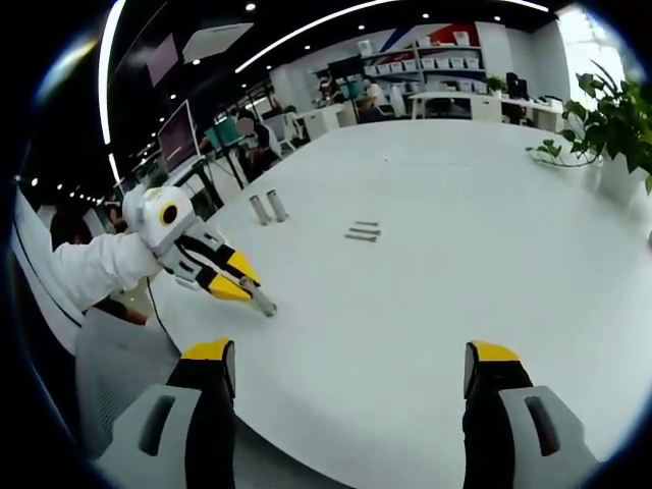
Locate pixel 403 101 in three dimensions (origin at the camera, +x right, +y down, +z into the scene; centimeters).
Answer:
(141.8, -323.4, 374.6)

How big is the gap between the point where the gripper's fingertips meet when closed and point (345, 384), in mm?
74

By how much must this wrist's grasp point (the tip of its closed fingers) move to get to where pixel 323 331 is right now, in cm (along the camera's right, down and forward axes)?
(-2.0, 2.5, 9.2)

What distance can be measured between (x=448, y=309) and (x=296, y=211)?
340 millimetres

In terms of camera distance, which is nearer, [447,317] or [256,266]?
[447,317]

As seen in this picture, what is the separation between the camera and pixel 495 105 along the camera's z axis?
1.613m

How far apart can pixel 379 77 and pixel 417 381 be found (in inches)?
224.99

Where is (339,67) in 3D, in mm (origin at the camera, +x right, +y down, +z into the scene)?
(18, -3282, 2871)

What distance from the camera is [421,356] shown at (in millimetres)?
168

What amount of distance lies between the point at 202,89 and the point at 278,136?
1.243 m

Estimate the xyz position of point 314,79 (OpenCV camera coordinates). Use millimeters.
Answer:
(-622, -4328, 4233)

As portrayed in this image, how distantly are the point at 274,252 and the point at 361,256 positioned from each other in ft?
0.492

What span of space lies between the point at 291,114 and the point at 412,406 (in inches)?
155.27

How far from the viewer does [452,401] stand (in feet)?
0.417

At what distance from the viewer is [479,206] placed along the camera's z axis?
29.1 centimetres

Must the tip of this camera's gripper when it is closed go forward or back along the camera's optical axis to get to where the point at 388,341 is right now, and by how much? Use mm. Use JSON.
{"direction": "forward", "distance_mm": 64}

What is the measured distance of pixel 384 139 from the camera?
0.689 m

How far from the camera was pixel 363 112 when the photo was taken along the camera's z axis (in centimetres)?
350.6

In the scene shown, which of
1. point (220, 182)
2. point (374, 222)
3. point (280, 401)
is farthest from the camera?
point (220, 182)

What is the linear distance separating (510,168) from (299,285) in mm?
510

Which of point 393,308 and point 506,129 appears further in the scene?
point 506,129

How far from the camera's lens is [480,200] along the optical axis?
0.302 metres

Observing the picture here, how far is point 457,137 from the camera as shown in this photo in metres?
0.566

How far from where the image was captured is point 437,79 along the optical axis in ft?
10.860

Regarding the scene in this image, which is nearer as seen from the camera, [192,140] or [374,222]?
[374,222]

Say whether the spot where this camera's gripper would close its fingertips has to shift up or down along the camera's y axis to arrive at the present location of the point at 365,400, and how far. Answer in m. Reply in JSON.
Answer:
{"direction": "down", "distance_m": 0.068}

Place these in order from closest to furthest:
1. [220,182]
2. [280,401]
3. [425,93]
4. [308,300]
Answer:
[280,401] < [308,300] < [220,182] < [425,93]
